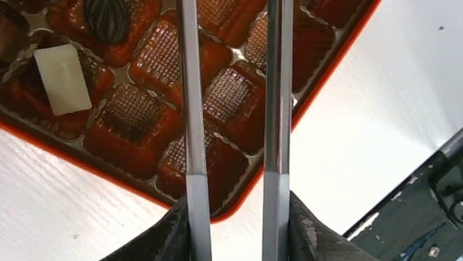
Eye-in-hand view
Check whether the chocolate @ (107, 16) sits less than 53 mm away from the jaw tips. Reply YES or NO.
NO

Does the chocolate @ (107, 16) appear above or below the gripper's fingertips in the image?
above

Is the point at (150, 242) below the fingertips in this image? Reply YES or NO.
YES

